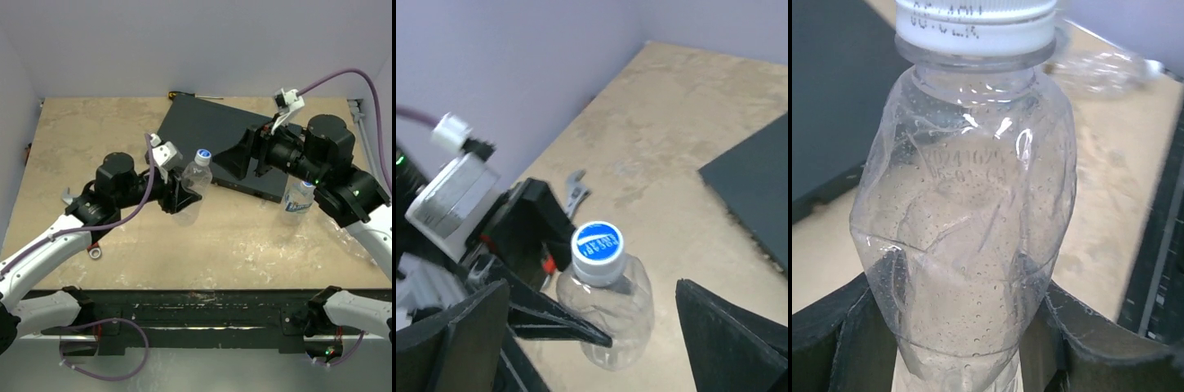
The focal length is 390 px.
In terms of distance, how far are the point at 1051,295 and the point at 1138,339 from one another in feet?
0.098

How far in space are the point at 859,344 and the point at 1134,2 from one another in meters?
0.701

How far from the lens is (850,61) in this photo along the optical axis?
43.9 centimetres

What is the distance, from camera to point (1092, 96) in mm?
569

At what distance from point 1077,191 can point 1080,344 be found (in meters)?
0.426

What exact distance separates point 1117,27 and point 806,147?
55.8 centimetres

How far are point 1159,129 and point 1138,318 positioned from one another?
28.8 cm

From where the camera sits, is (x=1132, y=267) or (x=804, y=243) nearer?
(x=804, y=243)

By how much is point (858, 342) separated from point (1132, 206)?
0.455 meters

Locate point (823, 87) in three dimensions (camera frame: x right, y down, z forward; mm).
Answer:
(-179, -117, 413)

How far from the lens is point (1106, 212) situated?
1.564 ft

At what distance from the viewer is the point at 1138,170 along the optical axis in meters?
0.523

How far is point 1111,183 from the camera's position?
0.501 meters

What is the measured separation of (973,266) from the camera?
84 millimetres

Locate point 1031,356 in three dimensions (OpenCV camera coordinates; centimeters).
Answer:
(1.2, 4.5, 10.8)

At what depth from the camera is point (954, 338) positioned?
9.0 cm

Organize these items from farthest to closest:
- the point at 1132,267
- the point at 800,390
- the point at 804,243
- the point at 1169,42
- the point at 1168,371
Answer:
the point at 1169,42
the point at 1132,267
the point at 804,243
the point at 800,390
the point at 1168,371

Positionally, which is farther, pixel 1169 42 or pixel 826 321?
pixel 1169 42

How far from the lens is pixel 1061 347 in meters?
0.071

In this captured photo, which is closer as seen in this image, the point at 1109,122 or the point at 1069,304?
the point at 1069,304

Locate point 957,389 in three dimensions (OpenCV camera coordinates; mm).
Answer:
(-8, 50, 99)

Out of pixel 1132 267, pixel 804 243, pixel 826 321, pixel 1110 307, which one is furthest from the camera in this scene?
pixel 1132 267

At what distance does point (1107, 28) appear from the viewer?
2.237 ft
